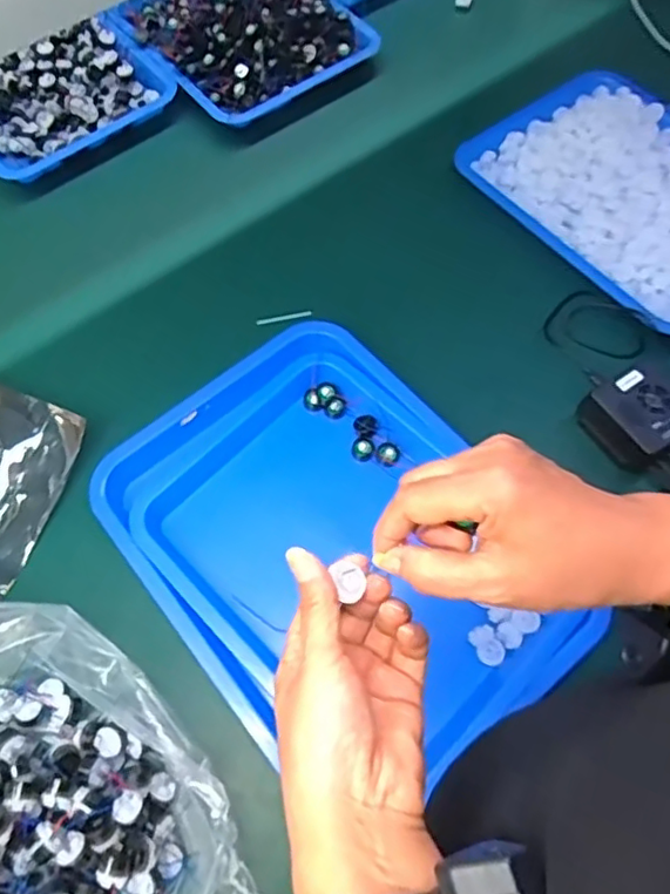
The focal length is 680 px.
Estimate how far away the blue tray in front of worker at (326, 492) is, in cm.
59.3
